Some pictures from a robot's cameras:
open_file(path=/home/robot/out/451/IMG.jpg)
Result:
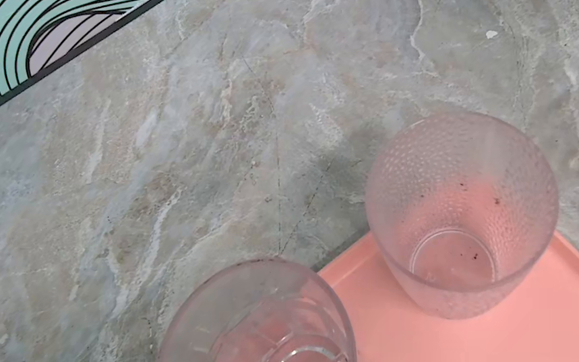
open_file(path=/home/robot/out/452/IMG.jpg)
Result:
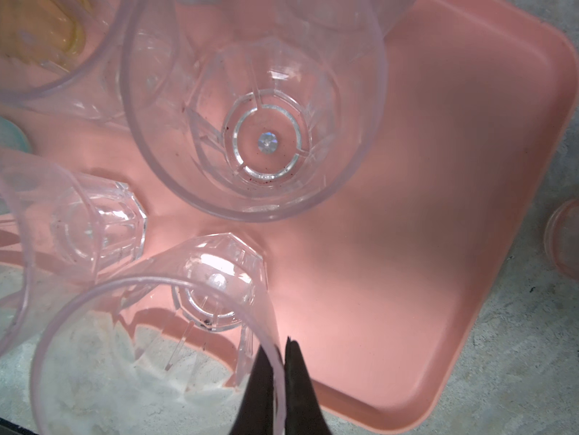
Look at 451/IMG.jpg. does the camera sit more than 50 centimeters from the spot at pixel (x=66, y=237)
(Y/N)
N
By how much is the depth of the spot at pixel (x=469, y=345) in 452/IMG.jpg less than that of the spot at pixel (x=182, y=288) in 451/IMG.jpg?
12.5 centimeters
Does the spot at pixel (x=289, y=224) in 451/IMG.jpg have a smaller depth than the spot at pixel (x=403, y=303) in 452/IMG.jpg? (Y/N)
N
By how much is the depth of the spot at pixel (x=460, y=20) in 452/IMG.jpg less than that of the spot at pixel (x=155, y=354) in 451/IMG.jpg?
13.1 centimeters
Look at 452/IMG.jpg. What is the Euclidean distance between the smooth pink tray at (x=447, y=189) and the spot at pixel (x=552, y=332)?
~13.2 centimeters
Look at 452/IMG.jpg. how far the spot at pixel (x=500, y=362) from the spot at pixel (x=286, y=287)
~17.0 centimeters
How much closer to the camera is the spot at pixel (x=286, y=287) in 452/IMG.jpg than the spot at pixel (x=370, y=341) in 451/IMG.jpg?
8.5 centimeters
